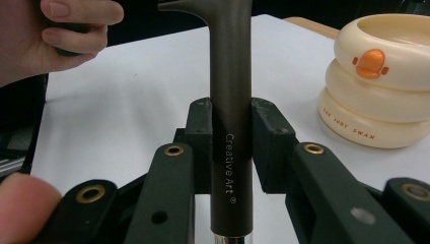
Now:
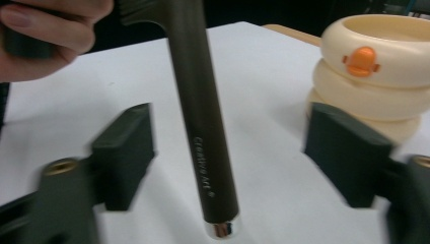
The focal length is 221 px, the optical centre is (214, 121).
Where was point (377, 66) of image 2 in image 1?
[386, 69]
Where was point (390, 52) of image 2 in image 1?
[400, 56]
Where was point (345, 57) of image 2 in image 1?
[355, 59]
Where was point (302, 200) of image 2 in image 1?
hidden
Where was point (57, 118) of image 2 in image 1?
[87, 105]
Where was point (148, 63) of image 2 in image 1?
[169, 56]
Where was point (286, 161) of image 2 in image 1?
hidden
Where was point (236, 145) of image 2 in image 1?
hidden
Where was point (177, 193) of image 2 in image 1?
hidden
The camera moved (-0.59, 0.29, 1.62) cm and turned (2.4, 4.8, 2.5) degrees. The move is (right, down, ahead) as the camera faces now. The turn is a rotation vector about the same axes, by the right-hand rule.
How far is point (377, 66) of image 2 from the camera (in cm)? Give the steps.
In image 1: (386, 69)
Lens distortion: small
Corrected for the turn = (386, 69) rotated by (-2.4, -4.8, -2.5) degrees = (355, 75)
Shift in x = 355 - 377 = -22 px
Pixels from centre = 355 - 214 = 141 px
Depth = (focal length * move right - pixels from centre * move ahead) / shift = (221 * (-0.59) - 141 * 1.62) / (-22) = (-130.39 - 228.42) / (-22) = -358.81 / (-22) = 16.3 cm
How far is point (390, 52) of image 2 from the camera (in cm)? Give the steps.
In image 1: (400, 56)
Lens distortion: small
Corrected for the turn = (400, 56) rotated by (-2.4, -4.8, -2.5) degrees = (366, 63)
Shift in x = 366 - 390 = -24 px
Pixels from centre = 366 - 214 = 152 px
Depth = (focal length * move right - pixels from centre * move ahead) / shift = (221 * (-0.59) - 152 * 1.62) / (-24) = (-130.39 - 246.24) / (-24) = -376.63 / (-24) = 15.7 cm
